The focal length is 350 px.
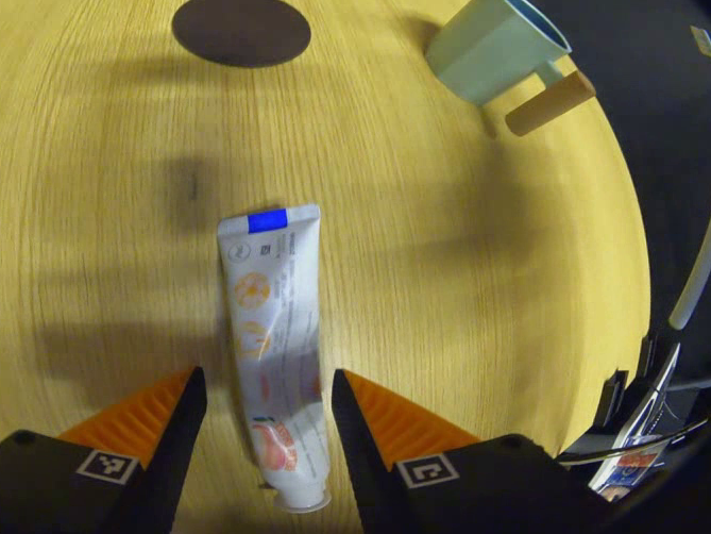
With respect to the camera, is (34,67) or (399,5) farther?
(399,5)

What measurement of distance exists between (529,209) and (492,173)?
0.047 metres

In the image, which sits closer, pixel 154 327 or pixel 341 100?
pixel 154 327

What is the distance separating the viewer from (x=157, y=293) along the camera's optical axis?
0.395 feet

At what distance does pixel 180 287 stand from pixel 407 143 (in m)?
0.149

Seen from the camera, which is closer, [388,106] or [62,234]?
[62,234]

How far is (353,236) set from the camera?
16.3 cm

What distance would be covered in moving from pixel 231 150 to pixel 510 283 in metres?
0.192

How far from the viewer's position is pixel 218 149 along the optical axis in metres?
0.135

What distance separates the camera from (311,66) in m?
0.160

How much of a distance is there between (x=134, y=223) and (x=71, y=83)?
0.097 meters

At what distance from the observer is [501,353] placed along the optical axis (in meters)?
0.208

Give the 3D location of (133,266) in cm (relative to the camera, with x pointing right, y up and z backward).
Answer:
(-8.8, -0.2, -11.6)

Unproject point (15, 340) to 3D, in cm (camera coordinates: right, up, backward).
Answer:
(-14.2, -4.4, -8.9)

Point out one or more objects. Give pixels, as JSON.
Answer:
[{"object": "cup", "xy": [496, 45]}, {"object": "toothpaste", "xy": [276, 344]}]

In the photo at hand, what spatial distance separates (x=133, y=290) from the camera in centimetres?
11.6

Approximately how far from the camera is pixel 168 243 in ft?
0.404

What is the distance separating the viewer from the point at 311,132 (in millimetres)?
157
